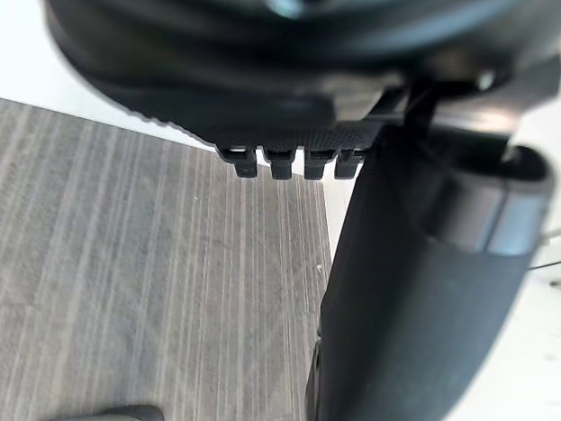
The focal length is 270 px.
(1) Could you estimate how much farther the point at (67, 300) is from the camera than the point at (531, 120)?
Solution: ~3.8 inches
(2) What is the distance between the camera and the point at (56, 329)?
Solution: ~18.4 inches
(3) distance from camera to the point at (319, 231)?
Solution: ~31.8 inches
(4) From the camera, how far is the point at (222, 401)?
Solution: ~20.6 inches
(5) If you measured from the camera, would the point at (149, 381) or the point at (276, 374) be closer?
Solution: The point at (149, 381)
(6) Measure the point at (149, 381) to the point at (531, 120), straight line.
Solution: ~30.5 inches
